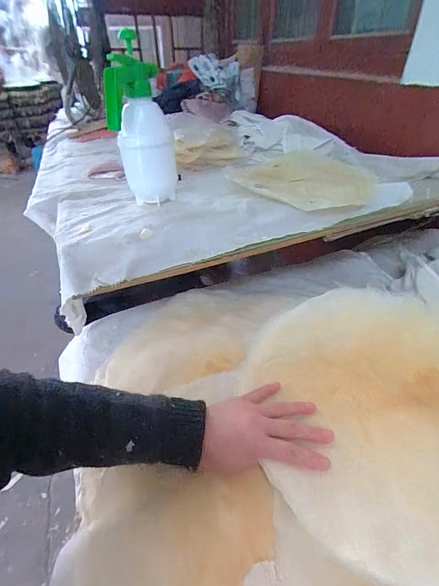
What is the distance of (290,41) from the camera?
158.9 cm

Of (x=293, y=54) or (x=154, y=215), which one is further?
(x=293, y=54)

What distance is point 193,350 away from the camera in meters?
0.507

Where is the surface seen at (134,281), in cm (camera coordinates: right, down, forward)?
(-14.2, -1.9, 51.4)

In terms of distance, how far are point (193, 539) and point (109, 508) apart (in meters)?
0.105

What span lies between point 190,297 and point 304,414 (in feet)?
1.130

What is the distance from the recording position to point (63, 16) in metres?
1.419

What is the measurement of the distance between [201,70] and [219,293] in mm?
1432

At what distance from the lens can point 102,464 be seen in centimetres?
32.5

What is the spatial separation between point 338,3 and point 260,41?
555mm

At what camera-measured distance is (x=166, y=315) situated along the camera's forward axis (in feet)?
2.025

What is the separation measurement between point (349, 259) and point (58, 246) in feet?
2.176

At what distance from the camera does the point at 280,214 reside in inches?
24.11

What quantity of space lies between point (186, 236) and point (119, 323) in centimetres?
24.1

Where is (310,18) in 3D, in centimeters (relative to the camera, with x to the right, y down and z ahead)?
(41.9, -125.3, 141.3)

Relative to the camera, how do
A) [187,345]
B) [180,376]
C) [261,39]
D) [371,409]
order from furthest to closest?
[261,39]
[187,345]
[180,376]
[371,409]

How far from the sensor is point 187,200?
68.4 centimetres

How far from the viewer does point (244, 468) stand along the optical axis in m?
0.332

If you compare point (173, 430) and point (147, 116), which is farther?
point (147, 116)

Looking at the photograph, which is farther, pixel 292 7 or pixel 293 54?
pixel 293 54

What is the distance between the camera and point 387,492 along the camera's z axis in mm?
313

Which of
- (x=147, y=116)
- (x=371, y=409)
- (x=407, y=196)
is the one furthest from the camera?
(x=407, y=196)

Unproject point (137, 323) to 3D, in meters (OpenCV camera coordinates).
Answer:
(-0.168, 0.063, 0.630)
